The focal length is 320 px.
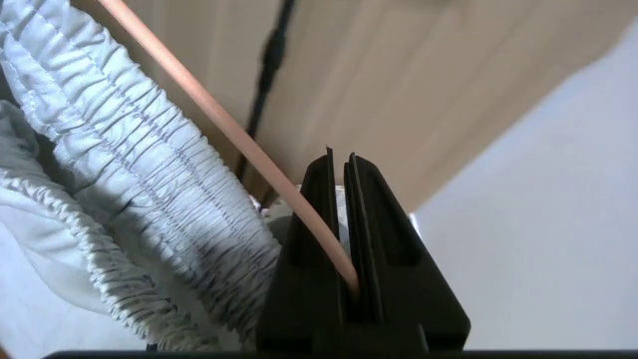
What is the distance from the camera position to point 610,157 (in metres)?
0.73

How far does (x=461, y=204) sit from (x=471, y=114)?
0.33m

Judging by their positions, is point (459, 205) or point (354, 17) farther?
point (459, 205)

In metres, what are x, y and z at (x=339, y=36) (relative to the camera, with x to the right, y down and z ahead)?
(0.054, -0.329, 0.744)

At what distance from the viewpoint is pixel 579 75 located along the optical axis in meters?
0.78

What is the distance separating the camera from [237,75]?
31.25 inches

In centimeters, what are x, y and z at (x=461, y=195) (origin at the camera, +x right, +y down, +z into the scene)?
(48.7, 5.5, 108.6)

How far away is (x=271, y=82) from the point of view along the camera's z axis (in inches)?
32.27

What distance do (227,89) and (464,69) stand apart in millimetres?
592

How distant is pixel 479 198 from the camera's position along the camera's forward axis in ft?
3.36

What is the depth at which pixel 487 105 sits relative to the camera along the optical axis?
88.4 centimetres

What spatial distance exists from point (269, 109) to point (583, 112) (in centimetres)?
78.4

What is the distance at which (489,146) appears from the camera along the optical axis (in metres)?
1.00

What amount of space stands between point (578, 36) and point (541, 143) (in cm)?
26.5

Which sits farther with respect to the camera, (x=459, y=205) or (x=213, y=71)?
(x=459, y=205)

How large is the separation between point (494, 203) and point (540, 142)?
21.8 cm

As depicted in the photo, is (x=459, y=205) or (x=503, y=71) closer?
(x=503, y=71)

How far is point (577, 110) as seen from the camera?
2.572ft

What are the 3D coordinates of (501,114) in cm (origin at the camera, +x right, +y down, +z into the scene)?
(52.4, -18.4, 90.8)

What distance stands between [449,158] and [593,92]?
0.41 meters

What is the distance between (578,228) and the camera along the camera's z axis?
780mm
